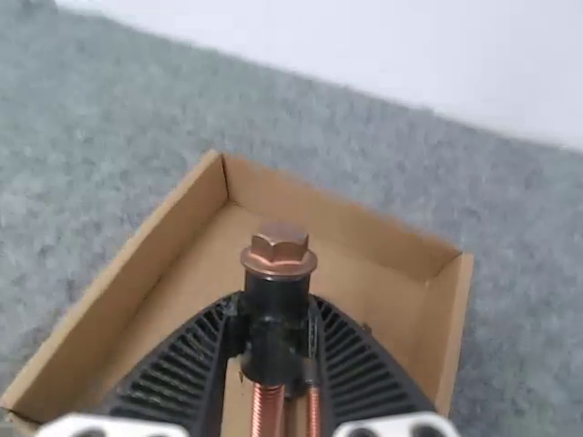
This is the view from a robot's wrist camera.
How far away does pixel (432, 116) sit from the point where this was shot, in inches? 13.9 in
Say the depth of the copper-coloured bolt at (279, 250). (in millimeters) 107 mm
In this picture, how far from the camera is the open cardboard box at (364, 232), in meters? 0.245 m
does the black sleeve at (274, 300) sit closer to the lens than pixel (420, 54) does Yes
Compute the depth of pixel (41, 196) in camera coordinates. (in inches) 10.4 in
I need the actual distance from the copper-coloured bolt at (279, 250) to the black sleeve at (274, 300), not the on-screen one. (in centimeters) 1.3 cm
